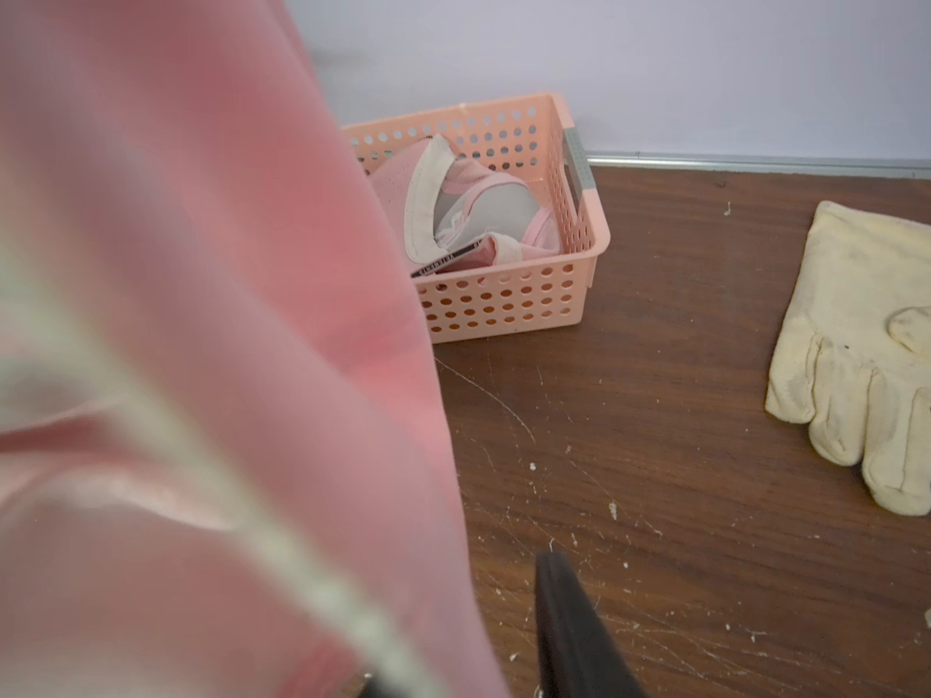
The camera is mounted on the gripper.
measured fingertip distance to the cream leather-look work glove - 351 mm
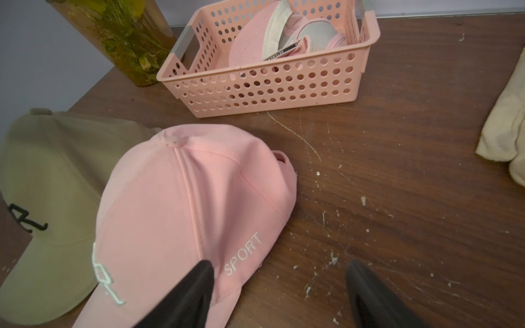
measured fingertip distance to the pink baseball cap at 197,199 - 81 mm
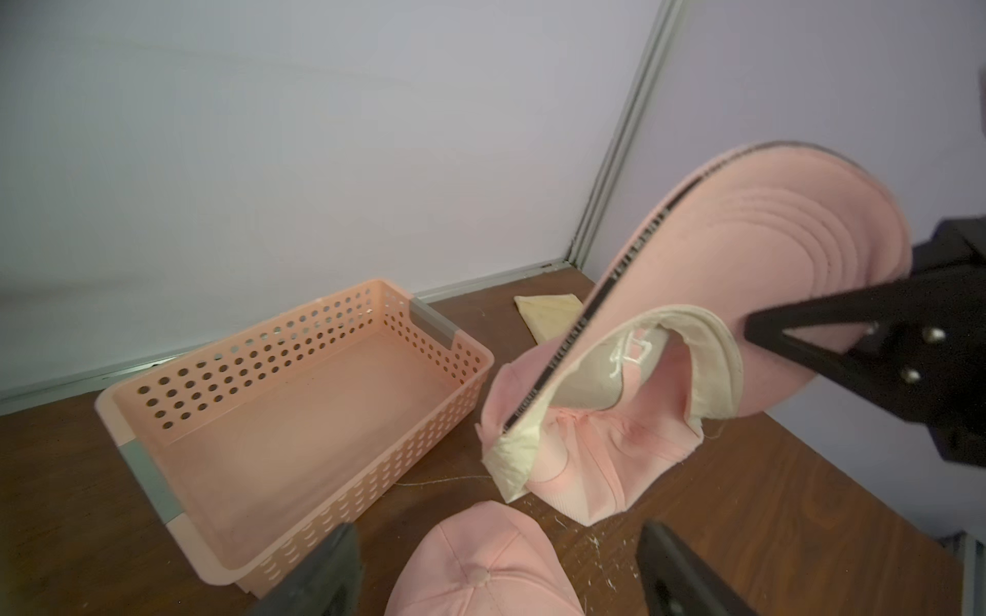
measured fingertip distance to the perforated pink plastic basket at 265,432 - 367 mm
